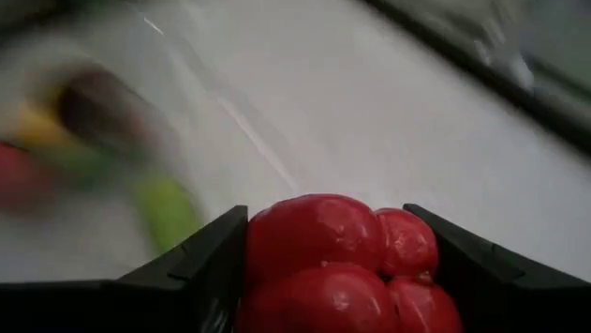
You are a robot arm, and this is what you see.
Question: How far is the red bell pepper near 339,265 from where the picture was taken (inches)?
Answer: Maybe 2.9 in.

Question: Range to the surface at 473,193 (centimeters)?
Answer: Roughly 28.2 cm from the viewpoint.

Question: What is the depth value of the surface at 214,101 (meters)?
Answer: Approximately 0.362 m.

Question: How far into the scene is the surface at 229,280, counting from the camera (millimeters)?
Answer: Close to 83 mm.

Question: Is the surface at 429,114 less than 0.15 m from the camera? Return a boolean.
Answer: false

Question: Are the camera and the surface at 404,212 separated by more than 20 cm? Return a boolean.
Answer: false

